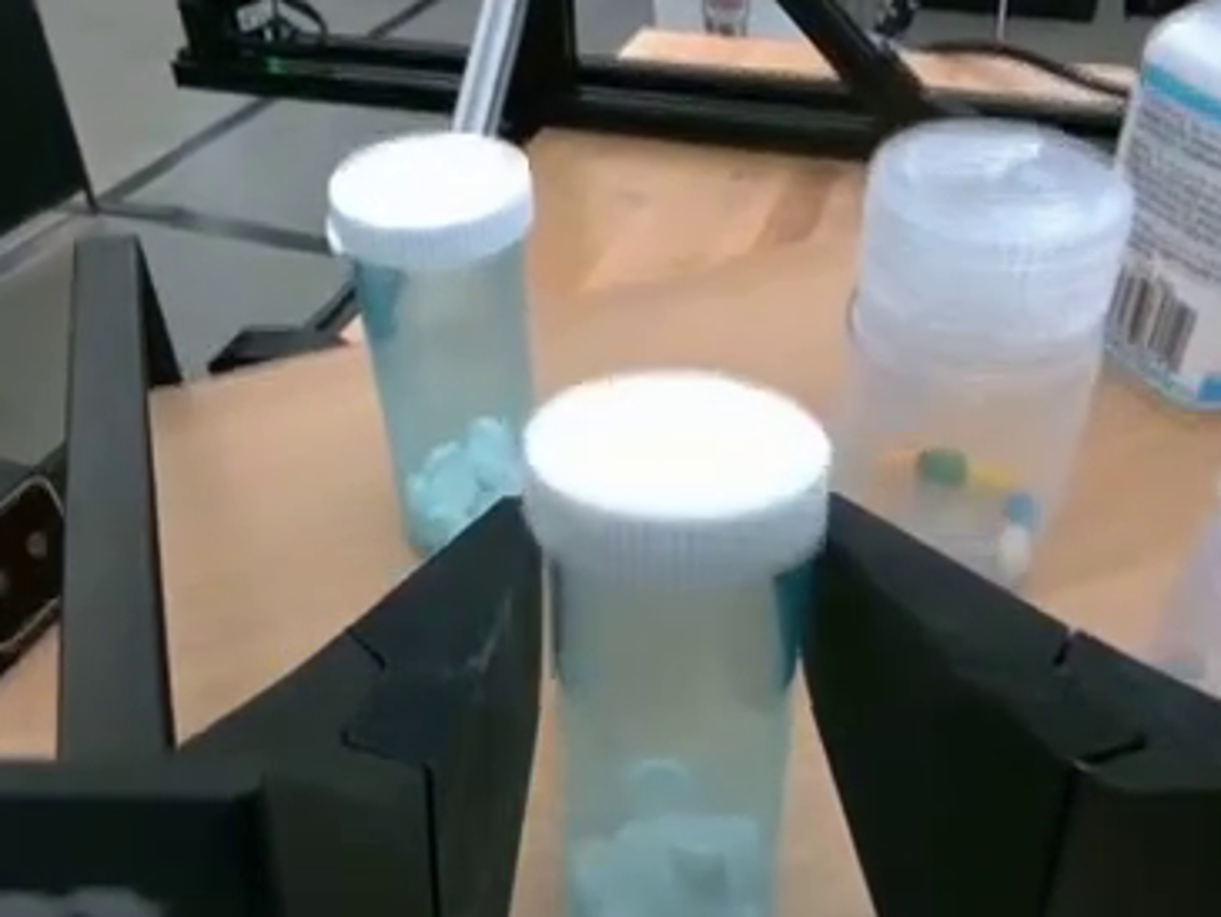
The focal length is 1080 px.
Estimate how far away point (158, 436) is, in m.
0.192
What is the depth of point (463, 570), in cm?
8.5
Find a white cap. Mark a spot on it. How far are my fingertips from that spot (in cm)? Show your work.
Where the fingertips would meet: at (663, 534), depth ~ 10.9 cm
White cap: at (433, 192), depth ~ 13.4 cm
Ahead = object depth - fingertip depth = 13.4 - 10.9 = 2.5 cm
Right of the fingertips ~ -2.6 cm
Down from the fingertips ~ -3.8 cm
Total distance = sqrt(ahead**2 + right**2 + down**2) = sqrt(2.5**2 + (-2.6)**2 + (-3.8)**2) = 5.2 cm
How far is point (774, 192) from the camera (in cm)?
57.6
